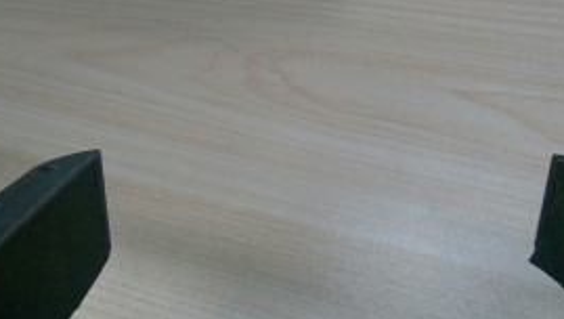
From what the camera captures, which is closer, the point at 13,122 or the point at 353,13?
the point at 13,122

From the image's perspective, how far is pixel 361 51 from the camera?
265 mm

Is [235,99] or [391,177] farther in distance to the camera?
[235,99]

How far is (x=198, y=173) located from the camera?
215 millimetres

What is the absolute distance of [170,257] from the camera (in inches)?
7.37

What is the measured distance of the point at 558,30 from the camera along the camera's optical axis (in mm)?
265

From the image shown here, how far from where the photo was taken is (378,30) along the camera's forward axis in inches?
10.94

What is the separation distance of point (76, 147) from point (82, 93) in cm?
4.2

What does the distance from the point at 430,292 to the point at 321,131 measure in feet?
0.302

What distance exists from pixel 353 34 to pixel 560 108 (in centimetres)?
12.0

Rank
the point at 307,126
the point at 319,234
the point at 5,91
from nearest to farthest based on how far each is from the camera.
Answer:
the point at 319,234 < the point at 307,126 < the point at 5,91

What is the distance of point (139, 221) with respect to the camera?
19.9 centimetres

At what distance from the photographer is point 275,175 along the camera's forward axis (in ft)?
0.692

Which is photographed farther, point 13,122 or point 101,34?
point 101,34

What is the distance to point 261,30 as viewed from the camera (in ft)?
0.942

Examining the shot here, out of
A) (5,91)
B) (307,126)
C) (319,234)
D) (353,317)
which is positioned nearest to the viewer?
(353,317)

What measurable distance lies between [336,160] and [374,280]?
0.061 metres

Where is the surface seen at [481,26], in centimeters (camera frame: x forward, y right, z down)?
(27.3, 12.1, -8.1)

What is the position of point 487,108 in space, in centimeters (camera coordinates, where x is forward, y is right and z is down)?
(22.9, 10.4, -2.6)

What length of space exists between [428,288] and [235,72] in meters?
0.156

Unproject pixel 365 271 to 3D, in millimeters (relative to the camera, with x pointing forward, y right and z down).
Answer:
(177, 32, 43)

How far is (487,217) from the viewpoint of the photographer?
0.188m

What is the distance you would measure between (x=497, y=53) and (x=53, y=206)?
25.1 cm
